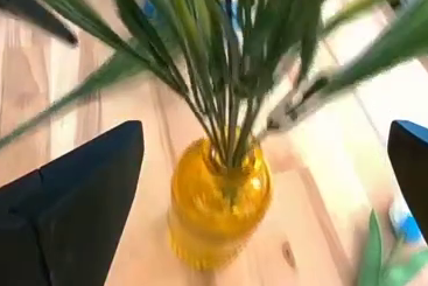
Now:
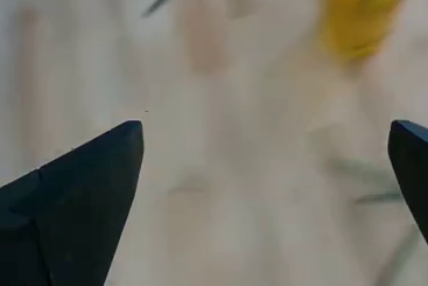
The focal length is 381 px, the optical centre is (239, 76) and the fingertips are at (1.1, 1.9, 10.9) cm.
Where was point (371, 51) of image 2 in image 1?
[223, 266]
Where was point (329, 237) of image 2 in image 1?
out of view
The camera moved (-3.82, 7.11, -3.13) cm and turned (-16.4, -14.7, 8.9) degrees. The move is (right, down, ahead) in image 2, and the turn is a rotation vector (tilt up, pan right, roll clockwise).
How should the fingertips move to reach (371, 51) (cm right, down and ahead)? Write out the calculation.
Match in image 1: (223, 266)
Lens distortion: small
Corrected for the turn = (223, 266) rotated by (16.4, 14.7, -8.9) degrees = (339, 140)
Shift in y = 140 − 51 = 89 px
Pixels from centre = 140 − 76 = 64 px
Depth = (focal length × move down − pixels from centre × move ahead) / shift = (381 × 7.11 − 64 × (-3.13)) / 89 = (2708.91 − (-200.32)) / 89 = 2909.23 / 89 = 32.7 cm
Right of the camera = (x − centre x) × depth / focal length = (371 − 239) × 32.7 / 381 = 11.3 cm
Down from the camera = (y − centre y) × depth / focal length = (51 − 76) × 32.7 / 381 = -2.1 cm
Offset = (right, down, depth) − fingertips = (11.3, -2.1, 32.7) − (1.1, 1.9, 10.9) = (10.2, -4.0, 21.8) cm
Between the fingers? no
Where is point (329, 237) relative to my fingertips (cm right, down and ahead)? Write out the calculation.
Match in image 1: out of view, so can't triangulate
Depth by eye ≈ 28.2 cm
Right of the camera = (x − centre x) × depth / focal length = (329 − 239) × 28.2 / 381 = 6.7 cm
Down from the camera = (y − centre y) × depth / focal length = (237 − 76) × 28.2 / 381 = 11.9 cm
Offset = (right, down, depth) − fingertips = (6.7, 11.9, 28.2) − (1.1, 1.9, 10.9) = (5.6, 10.0, 17.3) cm
Between the fingers? no
